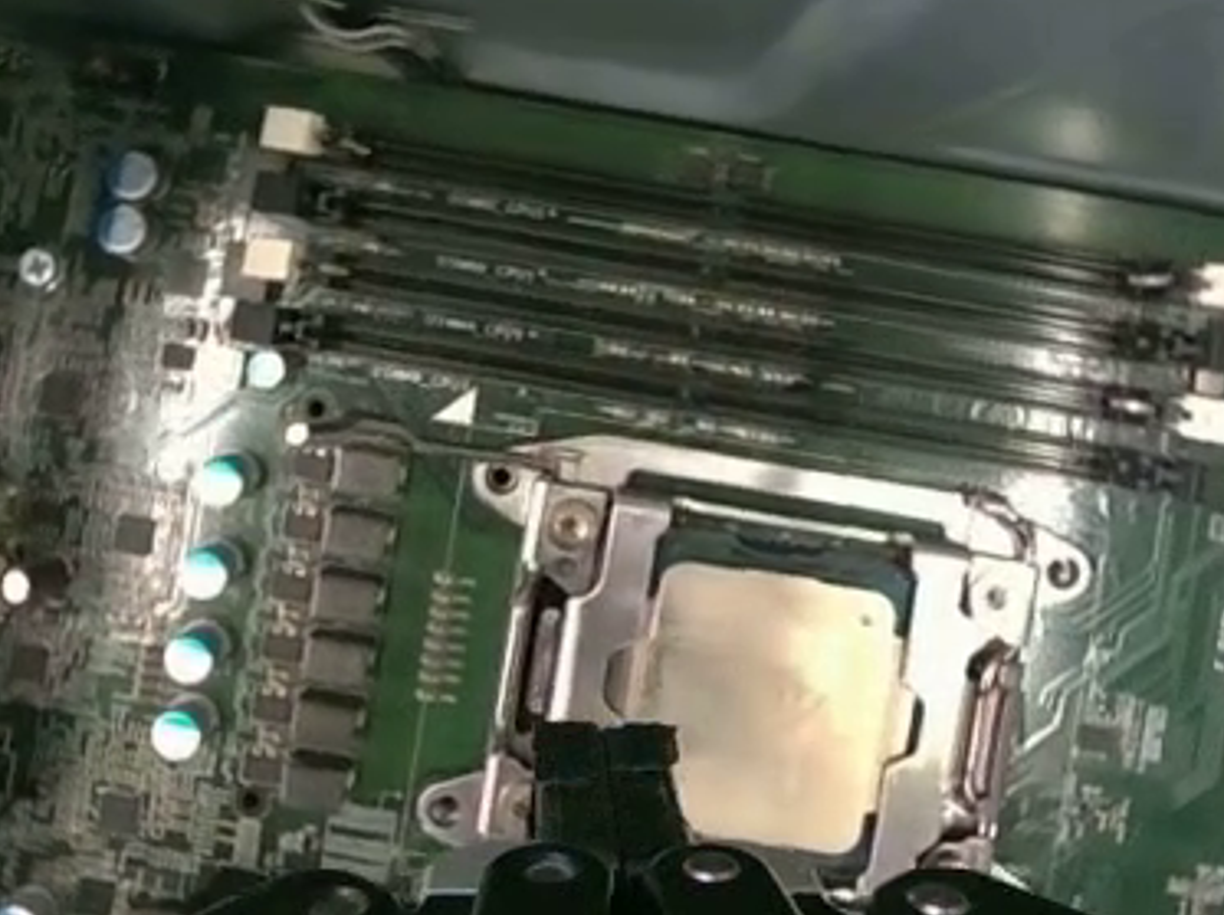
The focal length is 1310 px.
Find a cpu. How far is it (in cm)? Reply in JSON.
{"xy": [785, 690], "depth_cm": 20.6}
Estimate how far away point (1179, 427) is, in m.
0.200
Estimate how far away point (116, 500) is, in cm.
21.6
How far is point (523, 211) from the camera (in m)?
0.216
